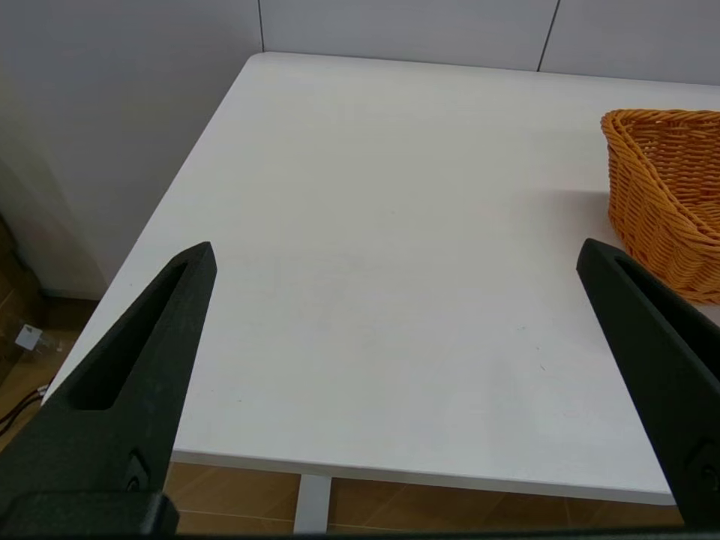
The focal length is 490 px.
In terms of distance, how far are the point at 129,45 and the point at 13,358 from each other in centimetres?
85.0

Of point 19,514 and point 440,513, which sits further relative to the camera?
point 440,513

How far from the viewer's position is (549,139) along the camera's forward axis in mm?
569

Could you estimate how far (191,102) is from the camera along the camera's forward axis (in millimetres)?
795

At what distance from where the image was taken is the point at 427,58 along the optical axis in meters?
0.70

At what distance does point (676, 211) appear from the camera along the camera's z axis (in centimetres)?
33.6

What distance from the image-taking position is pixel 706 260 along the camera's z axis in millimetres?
327

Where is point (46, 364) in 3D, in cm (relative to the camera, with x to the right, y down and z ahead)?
(-76.2, 23.1, 117.7)

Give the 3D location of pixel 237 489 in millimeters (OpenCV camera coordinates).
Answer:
(-241, 431, 944)

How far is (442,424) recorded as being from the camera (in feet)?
1.00

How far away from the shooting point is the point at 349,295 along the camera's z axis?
1.246 feet

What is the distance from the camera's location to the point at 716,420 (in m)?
0.07

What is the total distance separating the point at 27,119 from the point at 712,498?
105.0 cm

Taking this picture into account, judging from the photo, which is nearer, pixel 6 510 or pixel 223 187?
pixel 6 510

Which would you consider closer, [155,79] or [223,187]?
[223,187]

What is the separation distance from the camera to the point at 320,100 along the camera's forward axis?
60.9cm

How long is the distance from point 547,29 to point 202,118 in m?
0.55

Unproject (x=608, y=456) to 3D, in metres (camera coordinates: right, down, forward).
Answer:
(0.154, 0.116, 0.294)

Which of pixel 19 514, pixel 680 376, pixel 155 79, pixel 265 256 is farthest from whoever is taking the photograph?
pixel 155 79

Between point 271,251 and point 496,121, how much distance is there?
348mm

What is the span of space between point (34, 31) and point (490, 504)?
1143 mm

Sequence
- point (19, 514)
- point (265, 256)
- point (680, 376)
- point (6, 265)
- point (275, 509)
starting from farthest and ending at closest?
point (6, 265) → point (275, 509) → point (265, 256) → point (680, 376) → point (19, 514)

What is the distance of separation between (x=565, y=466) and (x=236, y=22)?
69.4 centimetres
